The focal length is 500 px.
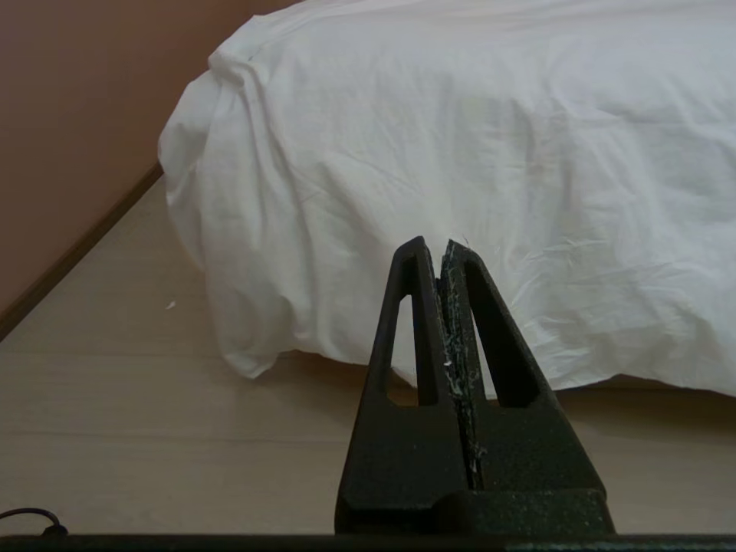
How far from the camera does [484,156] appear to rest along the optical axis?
0.57 metres

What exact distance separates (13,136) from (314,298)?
3.126 feet

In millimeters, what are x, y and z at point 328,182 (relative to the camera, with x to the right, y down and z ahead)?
(-46, -112, 594)

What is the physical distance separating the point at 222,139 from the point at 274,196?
103mm

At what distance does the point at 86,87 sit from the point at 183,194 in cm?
93.0

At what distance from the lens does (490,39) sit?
0.60m

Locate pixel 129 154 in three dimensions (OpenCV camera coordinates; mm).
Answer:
(-741, -381, 1601)

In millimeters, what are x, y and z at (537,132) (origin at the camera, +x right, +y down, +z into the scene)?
(194, -164, 551)

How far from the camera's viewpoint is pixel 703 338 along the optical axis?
55.8 centimetres

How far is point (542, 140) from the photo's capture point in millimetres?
552

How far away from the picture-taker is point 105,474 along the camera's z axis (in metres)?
0.84

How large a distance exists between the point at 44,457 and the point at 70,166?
31.11 inches

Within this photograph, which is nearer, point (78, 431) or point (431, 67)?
point (431, 67)

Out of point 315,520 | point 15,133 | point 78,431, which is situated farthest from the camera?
point 15,133

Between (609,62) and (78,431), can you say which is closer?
(609,62)

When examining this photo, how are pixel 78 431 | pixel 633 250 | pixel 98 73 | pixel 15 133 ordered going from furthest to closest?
pixel 98 73 > pixel 15 133 > pixel 78 431 > pixel 633 250

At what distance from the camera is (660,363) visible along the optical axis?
61.7 centimetres

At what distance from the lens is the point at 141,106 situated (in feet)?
5.42

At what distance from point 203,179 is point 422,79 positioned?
30.5 cm

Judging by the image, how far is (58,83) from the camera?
51.29 inches

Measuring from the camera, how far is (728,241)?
53.9cm

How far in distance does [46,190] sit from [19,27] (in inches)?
14.41

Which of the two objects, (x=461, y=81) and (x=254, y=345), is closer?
(x=461, y=81)
